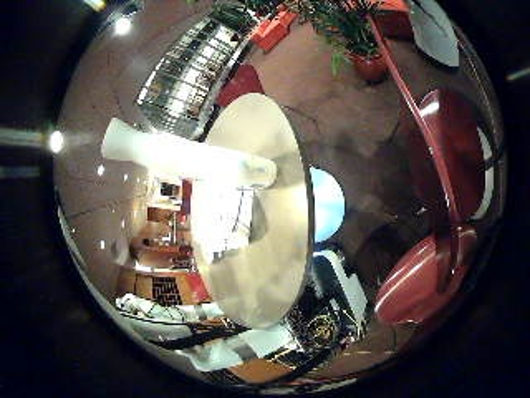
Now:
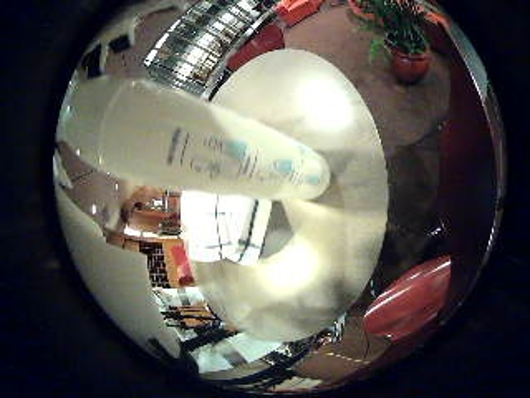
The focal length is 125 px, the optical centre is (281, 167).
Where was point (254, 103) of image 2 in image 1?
[236, 139]
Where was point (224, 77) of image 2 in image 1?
[215, 110]
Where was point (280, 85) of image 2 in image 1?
[250, 124]
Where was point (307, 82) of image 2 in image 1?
[264, 120]
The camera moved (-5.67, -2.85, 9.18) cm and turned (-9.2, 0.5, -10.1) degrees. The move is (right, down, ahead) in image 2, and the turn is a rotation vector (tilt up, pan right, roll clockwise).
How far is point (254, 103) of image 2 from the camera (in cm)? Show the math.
Match in image 1: (236, 139)
Lens distortion: small
Corrected for the turn = (236, 139) rotated by (9.2, -0.5, 10.1) degrees = (240, 109)
Disparity in x = 240 - 254 = -14 px
Pixels from centre = 240 - 281 = -41 px
Depth = (focal length · move right - pixels from centre · move ahead) / disparity = (125 · (-5.67) - (-41) · 9.18) / (-14) = (-708.75 - (-376.38)) / (-14) = -332.37 / (-14) = 23.7 cm
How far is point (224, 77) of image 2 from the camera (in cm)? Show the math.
Match in image 1: (215, 110)
Lens distortion: too large to triangulate
Depth ≈ 321.2 cm
